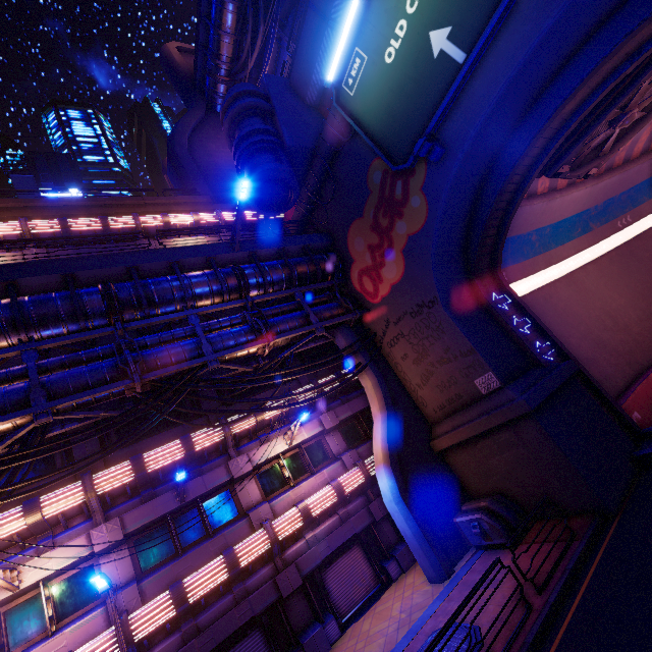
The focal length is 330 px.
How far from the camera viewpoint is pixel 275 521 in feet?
43.6

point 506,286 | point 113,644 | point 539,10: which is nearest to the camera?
point 539,10

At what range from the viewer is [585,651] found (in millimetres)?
6590

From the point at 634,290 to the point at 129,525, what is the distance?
28.9 metres

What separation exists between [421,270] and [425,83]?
6585 millimetres

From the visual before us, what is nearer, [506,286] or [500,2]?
[500,2]

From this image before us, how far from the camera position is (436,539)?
12617mm

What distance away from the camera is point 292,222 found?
17797mm

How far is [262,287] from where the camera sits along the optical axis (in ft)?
49.4

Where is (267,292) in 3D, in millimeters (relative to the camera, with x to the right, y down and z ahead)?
(-2718, -1536, 15125)

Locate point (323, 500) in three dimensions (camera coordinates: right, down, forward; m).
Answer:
(-0.11, 7.69, 14.34)

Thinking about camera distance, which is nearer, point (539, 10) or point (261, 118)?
point (539, 10)

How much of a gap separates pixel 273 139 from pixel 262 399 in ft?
40.6

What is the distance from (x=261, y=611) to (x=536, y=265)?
21.1 metres

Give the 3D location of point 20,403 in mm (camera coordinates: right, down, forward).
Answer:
(-8972, 2292, 9586)

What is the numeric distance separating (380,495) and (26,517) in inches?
538

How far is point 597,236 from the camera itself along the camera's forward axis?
835 inches

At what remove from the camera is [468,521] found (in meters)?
12.3

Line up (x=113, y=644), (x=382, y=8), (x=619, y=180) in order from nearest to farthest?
1. (x=113, y=644)
2. (x=382, y=8)
3. (x=619, y=180)

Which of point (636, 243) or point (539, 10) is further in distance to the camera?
point (636, 243)

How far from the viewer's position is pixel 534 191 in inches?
663

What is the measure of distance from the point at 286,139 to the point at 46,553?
1894 centimetres

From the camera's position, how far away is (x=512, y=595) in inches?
321
